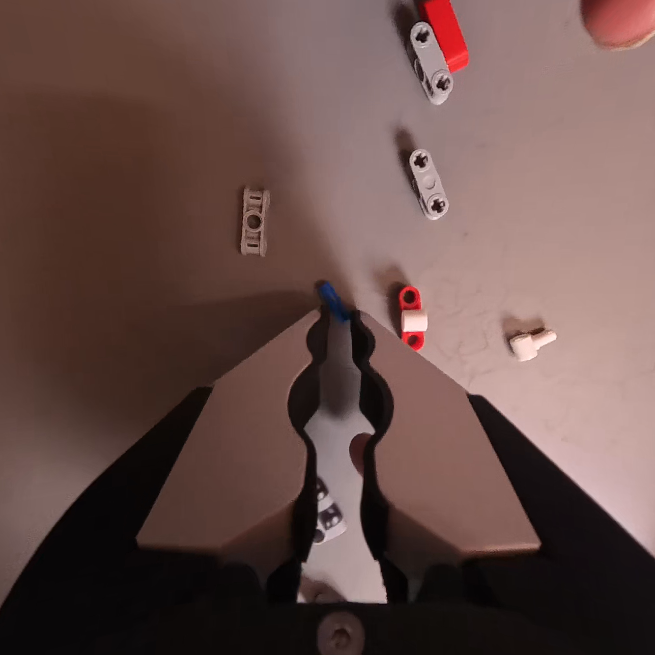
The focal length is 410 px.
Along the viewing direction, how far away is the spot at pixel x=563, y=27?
14.4 cm
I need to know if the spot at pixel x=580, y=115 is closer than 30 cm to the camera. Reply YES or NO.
YES
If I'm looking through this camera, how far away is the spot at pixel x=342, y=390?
15.8 cm
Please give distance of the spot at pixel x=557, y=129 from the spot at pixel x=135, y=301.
16.6 cm
